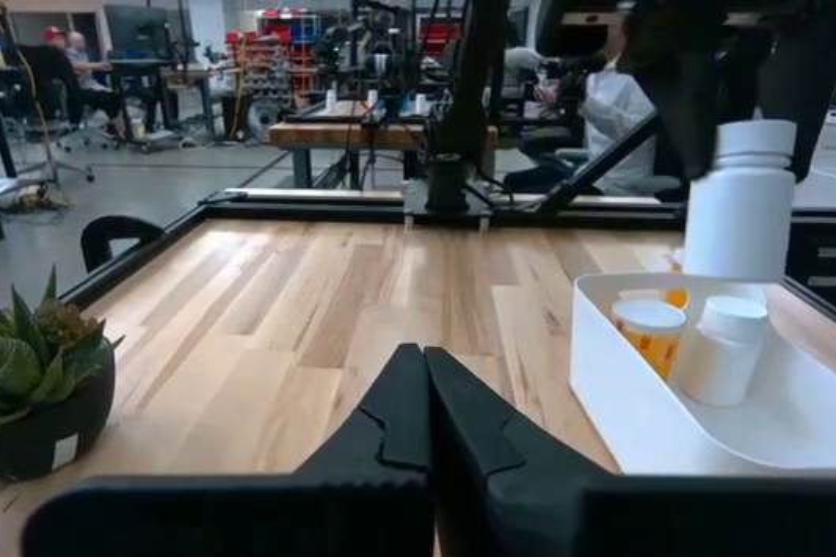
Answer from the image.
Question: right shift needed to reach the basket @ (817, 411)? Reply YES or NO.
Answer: YES

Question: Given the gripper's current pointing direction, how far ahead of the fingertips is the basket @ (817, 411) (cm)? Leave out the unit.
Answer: 16.6

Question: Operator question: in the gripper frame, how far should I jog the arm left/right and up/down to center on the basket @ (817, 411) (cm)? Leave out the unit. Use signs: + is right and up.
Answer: 25.6, -12.1

